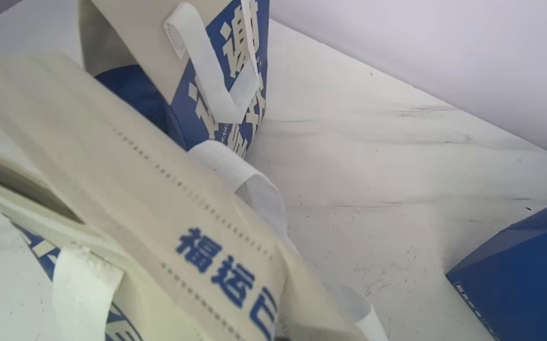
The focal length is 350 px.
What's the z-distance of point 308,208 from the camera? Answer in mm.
About 430 millimetres.

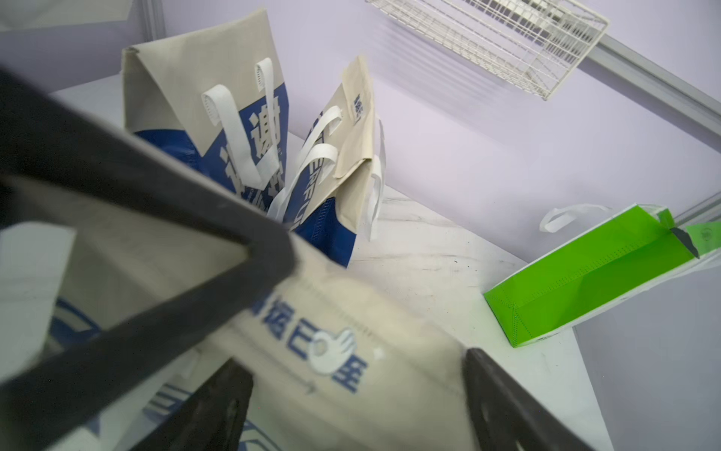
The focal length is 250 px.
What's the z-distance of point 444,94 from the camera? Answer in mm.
About 505 millimetres.

